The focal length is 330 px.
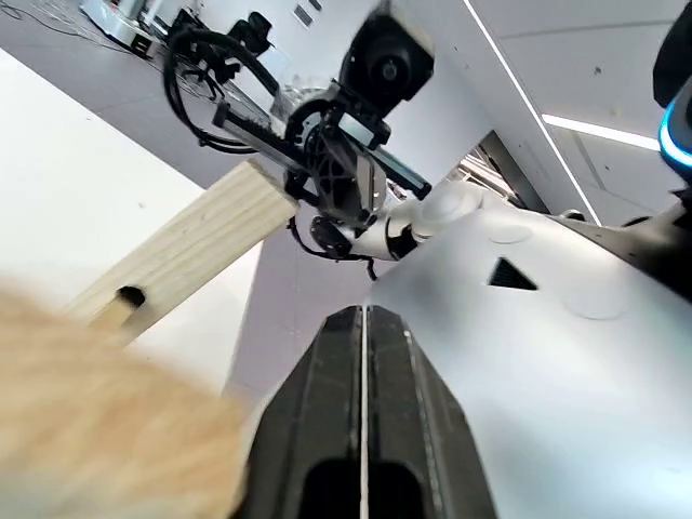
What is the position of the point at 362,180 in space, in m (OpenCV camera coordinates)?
(0.003, -0.065, 0.200)

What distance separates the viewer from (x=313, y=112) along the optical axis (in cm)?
22.5

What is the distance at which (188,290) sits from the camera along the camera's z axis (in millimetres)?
223

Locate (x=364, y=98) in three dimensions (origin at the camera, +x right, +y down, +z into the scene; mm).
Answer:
(5, -131, 229)

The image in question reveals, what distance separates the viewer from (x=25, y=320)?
6.1cm

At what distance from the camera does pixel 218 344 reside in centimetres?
38.5

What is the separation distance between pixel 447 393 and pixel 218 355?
359 millimetres

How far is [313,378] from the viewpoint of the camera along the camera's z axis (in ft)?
0.216

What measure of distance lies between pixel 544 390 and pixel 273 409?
0.152m

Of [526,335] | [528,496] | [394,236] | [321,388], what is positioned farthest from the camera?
[394,236]

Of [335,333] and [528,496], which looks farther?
[528,496]

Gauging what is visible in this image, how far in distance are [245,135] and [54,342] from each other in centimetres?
19.2

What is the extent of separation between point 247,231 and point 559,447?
20.6 cm

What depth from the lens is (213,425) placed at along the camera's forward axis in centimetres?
6.1

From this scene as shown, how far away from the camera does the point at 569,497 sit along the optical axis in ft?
0.448

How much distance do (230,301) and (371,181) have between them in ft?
1.044

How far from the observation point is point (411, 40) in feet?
0.682

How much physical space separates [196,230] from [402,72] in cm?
17.2

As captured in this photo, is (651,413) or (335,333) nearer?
(335,333)

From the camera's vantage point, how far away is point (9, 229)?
291 millimetres

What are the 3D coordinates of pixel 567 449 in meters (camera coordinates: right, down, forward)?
(0.093, 0.072, 0.146)

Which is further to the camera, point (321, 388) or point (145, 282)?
point (145, 282)

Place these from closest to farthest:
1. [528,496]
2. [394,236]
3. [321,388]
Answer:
[321,388], [528,496], [394,236]
